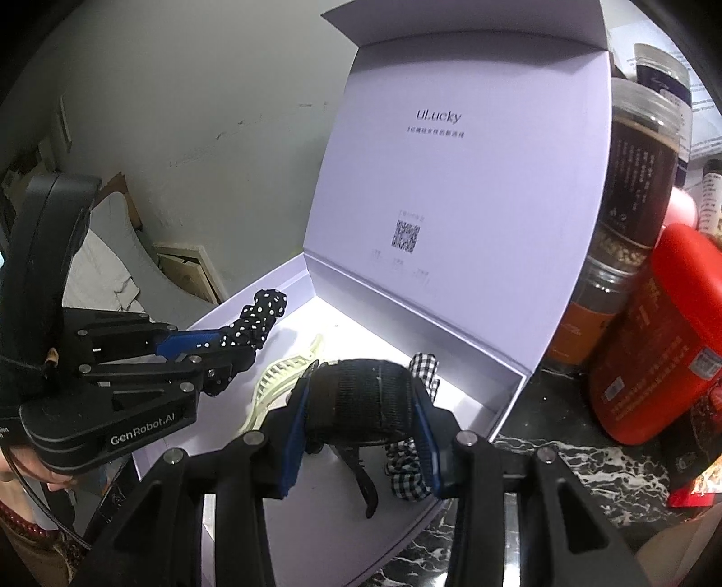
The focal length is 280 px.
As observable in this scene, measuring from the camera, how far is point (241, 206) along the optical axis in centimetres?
49.7

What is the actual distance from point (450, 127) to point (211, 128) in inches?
18.73

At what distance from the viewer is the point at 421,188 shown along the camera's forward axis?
16.7 centimetres

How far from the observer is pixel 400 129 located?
0.169 m

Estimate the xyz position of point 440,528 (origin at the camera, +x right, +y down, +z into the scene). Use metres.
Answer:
(0.052, 0.137, 0.131)

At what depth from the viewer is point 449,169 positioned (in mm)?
151

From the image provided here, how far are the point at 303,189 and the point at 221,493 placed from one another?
0.433 m

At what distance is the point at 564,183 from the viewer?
0.105 m

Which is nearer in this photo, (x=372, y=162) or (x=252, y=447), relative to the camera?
(x=252, y=447)

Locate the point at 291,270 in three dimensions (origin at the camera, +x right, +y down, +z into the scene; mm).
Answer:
(-65, -40, 263)

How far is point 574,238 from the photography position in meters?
0.108

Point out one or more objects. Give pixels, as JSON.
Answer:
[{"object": "dark marbled counter", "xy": [566, 453]}, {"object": "black ribbed band", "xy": [363, 398]}, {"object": "dotted band", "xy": [256, 323]}]

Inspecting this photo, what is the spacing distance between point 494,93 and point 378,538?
28.7cm

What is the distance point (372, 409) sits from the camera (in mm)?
90

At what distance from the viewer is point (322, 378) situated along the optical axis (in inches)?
3.97

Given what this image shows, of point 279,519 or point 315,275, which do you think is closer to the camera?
point 279,519

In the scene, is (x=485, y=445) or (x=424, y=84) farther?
(x=424, y=84)

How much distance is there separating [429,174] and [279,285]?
169 millimetres
